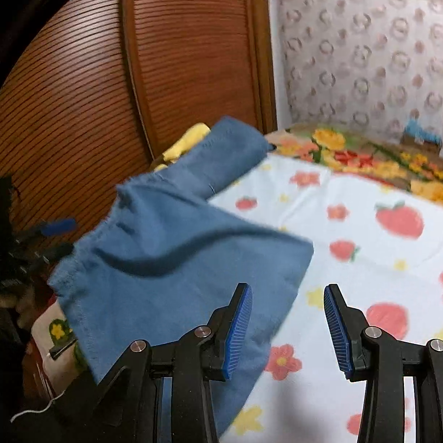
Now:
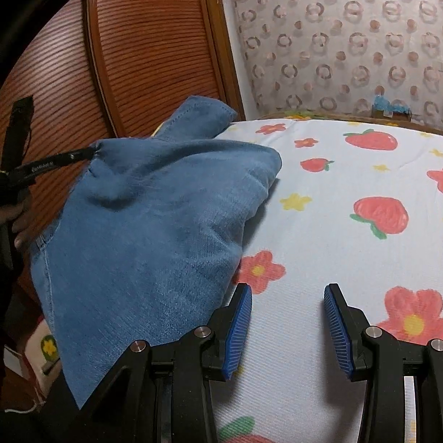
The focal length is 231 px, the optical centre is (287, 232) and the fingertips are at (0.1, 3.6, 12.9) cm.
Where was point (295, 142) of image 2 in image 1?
[328, 210]
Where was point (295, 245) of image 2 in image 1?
[313, 344]
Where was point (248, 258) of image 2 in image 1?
[274, 348]
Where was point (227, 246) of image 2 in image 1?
[261, 350]
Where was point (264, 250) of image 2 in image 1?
[288, 344]
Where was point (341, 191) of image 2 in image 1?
[360, 290]
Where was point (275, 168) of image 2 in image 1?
[307, 264]
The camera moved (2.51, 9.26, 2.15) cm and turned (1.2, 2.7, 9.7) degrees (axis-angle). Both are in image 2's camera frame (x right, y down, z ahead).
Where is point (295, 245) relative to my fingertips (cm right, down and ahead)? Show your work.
In image 1: (313, 344)
Lens distortion: too large to triangulate
Depth ≈ 17.3 cm
Right of the camera = (x - centre x) * depth / focal length = (295 - 287) * 17.3 / 231 = 0.6 cm
Down from the camera = (y - centre y) * depth / focal length = (245 - 232) * 17.3 / 231 = 1.0 cm
Offset = (right, down, depth) - fingertips = (0.6, 1.0, 17.3) - (0.1, 3.6, 12.9) = (0.5, -2.6, 4.4) cm
Between the fingers? no
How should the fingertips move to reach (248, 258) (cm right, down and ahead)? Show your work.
In image 1: (274, 348)
Lens distortion: too large to triangulate
Depth ≈ 17.0 cm
Right of the camera = (x - centre x) * depth / focal length = (248 - 287) * 17.0 / 231 = -2.9 cm
Down from the camera = (y - centre y) * depth / focal length = (258 - 232) * 17.0 / 231 = 1.9 cm
Offset = (right, down, depth) - fingertips = (-2.9, 1.9, 17.0) - (0.1, 3.6, 12.9) = (-3.0, -1.7, 4.1) cm
Between the fingers? no
